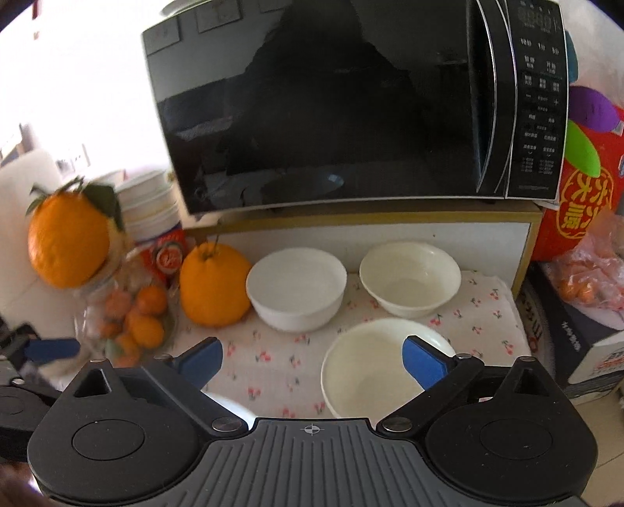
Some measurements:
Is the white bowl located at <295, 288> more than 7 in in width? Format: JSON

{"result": false}

